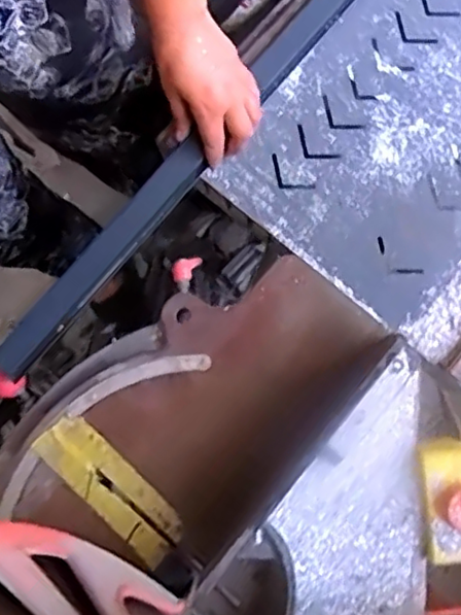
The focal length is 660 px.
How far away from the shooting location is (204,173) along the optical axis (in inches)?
26.81

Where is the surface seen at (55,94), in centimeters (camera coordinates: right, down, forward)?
(-18.9, -23.0, 70.0)

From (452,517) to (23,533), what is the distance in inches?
14.71

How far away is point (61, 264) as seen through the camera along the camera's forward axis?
119.0 cm

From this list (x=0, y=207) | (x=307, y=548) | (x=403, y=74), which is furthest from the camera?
(x=0, y=207)

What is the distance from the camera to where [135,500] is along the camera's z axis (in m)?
0.65

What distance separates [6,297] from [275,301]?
0.87 meters

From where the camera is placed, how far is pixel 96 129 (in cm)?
84.0

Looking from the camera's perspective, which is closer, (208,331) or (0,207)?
(208,331)

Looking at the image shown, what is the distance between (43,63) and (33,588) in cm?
47.2

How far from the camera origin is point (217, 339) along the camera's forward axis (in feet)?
2.16

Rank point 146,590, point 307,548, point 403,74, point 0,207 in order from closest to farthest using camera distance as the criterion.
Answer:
point 146,590 < point 307,548 < point 403,74 < point 0,207

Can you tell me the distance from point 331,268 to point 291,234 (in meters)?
0.05

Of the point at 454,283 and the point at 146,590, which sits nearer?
the point at 146,590

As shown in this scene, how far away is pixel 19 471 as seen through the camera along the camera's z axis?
63.9 cm

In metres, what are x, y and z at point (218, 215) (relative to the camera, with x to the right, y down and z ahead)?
(-0.024, -0.188, 1.334)

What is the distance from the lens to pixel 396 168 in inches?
26.52

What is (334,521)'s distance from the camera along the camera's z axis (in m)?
0.62

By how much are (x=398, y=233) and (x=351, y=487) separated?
25.3 cm

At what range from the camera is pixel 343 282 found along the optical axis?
0.66 m

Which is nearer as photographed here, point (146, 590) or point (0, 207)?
point (146, 590)

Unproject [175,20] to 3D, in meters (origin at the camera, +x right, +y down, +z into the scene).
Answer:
(-0.047, -0.242, 0.535)

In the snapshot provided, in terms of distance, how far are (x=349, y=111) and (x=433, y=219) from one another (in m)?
0.15
